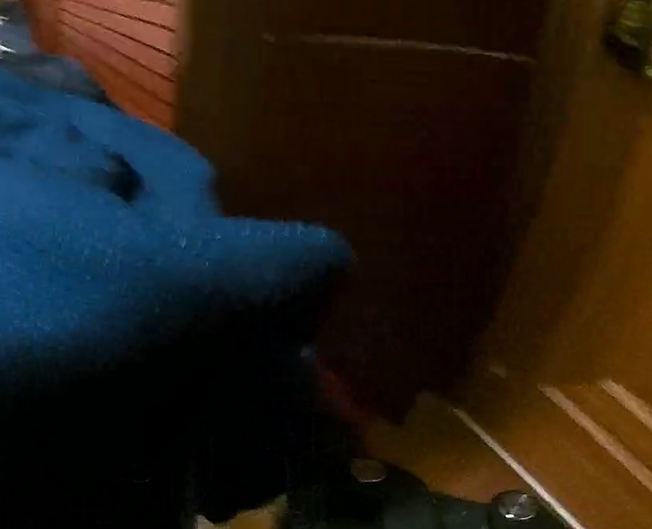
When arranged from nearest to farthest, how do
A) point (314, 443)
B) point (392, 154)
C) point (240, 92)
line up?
1. point (314, 443)
2. point (240, 92)
3. point (392, 154)

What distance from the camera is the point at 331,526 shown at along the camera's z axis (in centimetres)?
6.7

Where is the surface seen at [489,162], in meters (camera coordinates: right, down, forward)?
(0.210, -0.124, 0.593)

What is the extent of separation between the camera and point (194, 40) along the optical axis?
0.332 m

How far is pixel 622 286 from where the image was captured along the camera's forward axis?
1.975 feet

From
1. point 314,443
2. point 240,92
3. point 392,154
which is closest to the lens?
point 314,443

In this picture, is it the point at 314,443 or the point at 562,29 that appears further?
the point at 562,29

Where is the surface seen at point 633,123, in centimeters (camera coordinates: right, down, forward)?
(40.3, -17.0, 52.7)

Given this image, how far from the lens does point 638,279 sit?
0.581 metres

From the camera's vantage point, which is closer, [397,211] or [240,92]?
[240,92]

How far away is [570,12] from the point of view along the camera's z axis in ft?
1.722

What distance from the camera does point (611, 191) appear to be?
581 mm

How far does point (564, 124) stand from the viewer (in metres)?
0.602

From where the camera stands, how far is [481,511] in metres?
0.074

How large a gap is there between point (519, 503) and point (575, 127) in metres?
0.642

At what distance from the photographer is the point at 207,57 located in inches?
13.52

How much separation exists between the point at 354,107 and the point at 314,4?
0.344 ft

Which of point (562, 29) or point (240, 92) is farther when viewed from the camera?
point (562, 29)

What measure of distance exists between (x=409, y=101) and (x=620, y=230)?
0.358 m

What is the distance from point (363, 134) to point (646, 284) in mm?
447

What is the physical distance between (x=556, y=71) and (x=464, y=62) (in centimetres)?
18.6

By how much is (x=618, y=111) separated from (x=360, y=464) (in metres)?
0.635

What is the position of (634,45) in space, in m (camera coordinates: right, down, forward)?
(0.395, -0.258, 0.480)
